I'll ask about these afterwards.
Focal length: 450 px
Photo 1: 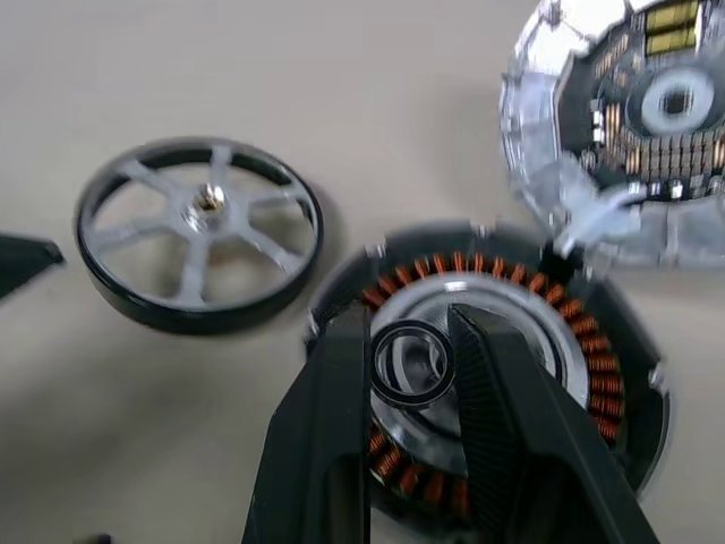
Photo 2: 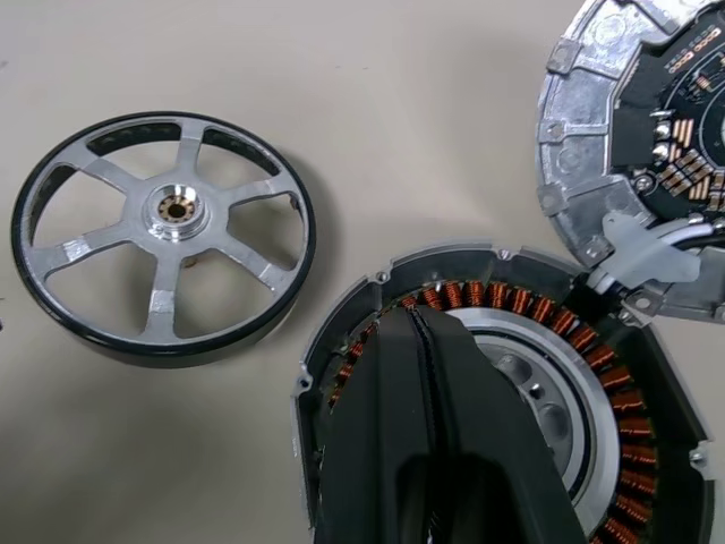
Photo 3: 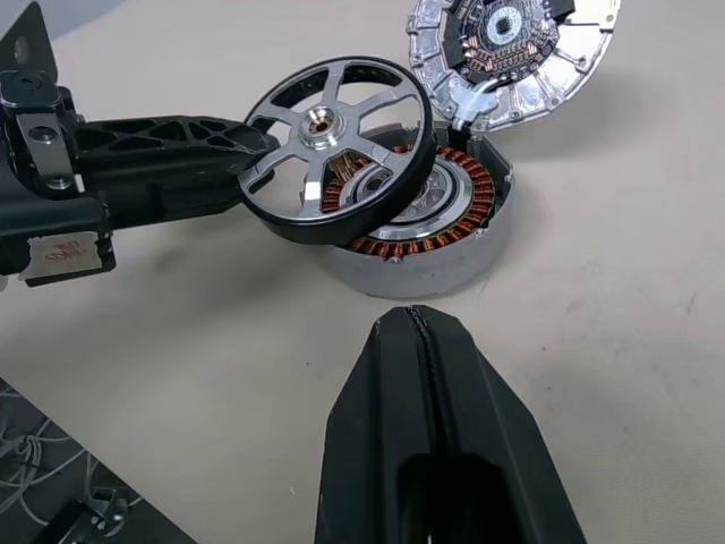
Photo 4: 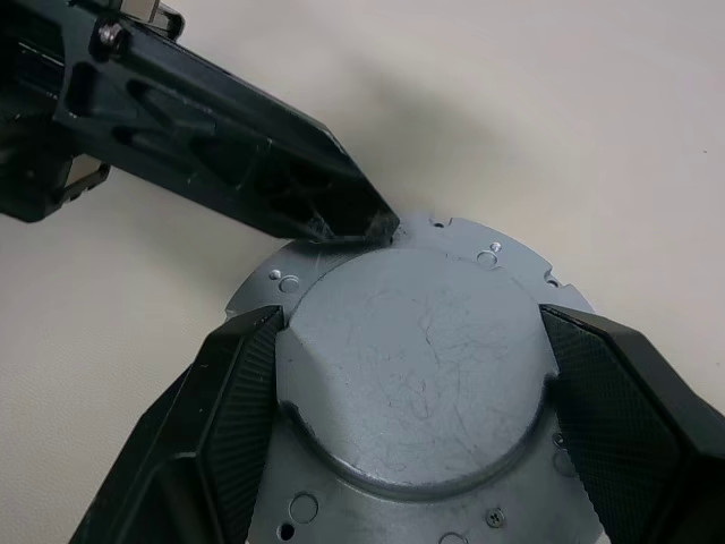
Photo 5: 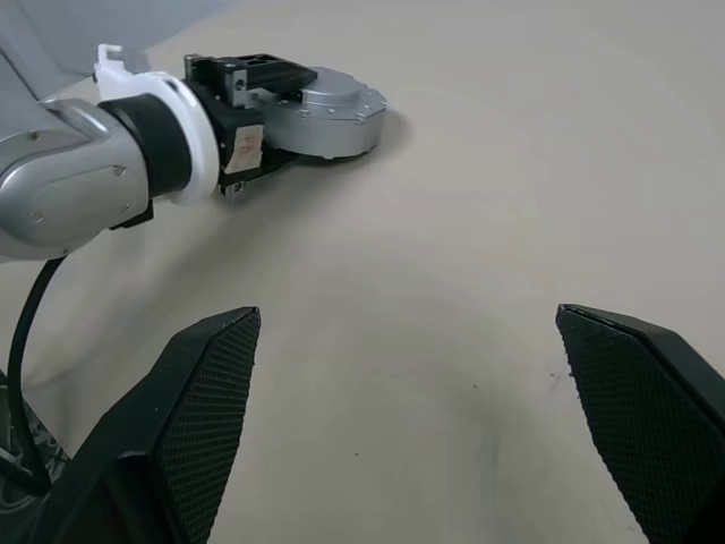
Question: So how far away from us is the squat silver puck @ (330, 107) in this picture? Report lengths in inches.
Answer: 10.5 inches

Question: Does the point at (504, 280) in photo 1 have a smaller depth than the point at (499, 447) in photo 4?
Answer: No

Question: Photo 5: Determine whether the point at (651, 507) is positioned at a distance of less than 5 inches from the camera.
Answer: Yes

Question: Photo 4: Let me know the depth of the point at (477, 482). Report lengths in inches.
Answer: 3.1 inches

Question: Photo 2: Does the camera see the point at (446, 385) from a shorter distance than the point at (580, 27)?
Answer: Yes

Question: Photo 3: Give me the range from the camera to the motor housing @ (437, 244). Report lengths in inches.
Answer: 6.8 inches

